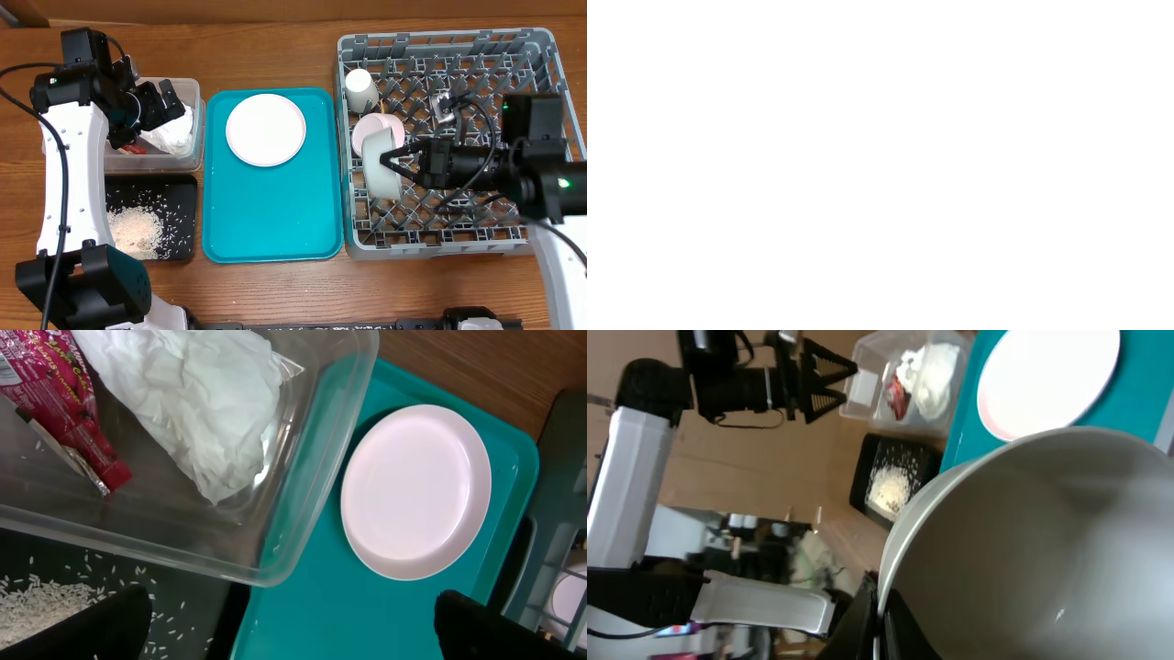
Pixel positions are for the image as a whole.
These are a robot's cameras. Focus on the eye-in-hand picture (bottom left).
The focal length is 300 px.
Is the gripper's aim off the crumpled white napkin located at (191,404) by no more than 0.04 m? no
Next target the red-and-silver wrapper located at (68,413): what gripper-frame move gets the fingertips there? left: 0.154 m, up: 0.035 m, forward: 0.134 m
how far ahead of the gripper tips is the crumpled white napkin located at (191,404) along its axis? 0.154 m
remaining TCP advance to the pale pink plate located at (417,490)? 0.232 m
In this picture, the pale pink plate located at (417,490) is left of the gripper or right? right
